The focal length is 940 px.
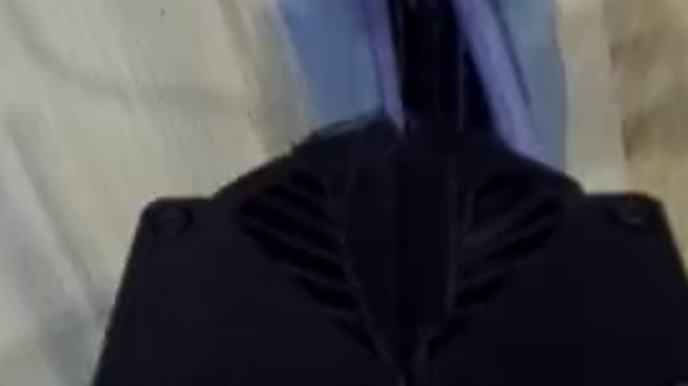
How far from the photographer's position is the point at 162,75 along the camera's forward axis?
0.35 meters

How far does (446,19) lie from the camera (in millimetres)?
229

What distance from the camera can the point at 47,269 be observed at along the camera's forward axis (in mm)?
389

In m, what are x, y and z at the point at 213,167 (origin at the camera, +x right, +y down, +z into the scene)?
(-0.050, -0.010, 0.367)

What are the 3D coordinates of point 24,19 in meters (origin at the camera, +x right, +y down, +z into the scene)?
(-0.114, -0.062, 0.334)

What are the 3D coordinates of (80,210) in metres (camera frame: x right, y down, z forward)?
(-0.103, 0.006, 0.376)

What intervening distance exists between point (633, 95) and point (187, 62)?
0.17 m

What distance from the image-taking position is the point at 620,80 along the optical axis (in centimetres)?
35.4

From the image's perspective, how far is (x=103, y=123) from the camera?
1.169ft

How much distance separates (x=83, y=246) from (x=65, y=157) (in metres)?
0.04

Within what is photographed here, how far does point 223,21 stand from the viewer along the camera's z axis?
33.7cm

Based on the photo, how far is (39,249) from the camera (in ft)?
1.26

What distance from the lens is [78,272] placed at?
0.39m

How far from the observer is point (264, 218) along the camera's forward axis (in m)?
0.17

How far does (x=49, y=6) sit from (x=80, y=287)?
0.397 feet
